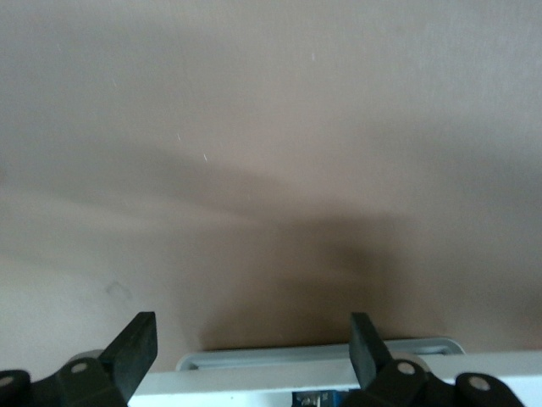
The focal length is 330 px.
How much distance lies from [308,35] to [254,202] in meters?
0.131

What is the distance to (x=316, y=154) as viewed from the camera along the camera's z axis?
255mm

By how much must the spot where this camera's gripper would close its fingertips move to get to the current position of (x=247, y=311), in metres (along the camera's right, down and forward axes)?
(-0.016, 0.043, 0.167)

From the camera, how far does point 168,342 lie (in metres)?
0.358

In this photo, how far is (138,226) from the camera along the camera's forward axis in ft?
0.968

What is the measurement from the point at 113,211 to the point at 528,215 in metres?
0.351

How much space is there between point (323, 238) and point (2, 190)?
0.940 feet

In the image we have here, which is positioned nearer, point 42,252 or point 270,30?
point 270,30

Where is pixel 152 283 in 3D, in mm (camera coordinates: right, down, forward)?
(-120, 75, 323)

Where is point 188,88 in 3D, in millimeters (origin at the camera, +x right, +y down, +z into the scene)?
(-62, -87, 240)

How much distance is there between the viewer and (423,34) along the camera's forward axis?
0.214 meters

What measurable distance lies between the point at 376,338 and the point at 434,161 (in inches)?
6.85

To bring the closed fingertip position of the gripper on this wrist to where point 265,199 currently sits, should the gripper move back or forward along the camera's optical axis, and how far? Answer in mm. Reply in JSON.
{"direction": "forward", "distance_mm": 111}

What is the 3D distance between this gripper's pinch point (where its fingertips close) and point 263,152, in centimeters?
14.0

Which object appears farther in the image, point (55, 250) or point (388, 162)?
point (55, 250)

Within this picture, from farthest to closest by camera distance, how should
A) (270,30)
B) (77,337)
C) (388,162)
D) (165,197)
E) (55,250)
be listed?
(77,337) > (55,250) > (165,197) > (388,162) > (270,30)

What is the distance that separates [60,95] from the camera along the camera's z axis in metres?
0.248

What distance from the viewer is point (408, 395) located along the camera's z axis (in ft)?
0.301

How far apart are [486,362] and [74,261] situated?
35.4cm

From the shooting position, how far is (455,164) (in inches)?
9.88

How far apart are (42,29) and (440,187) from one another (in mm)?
316

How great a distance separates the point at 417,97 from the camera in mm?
232

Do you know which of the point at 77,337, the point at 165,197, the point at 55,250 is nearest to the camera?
the point at 165,197

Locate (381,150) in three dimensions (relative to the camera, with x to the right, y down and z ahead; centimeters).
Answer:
(8.2, -4.3, 25.0)

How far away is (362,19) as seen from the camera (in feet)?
0.699

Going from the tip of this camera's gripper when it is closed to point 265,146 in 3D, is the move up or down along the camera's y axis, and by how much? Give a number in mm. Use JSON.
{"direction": "up", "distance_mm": 109}
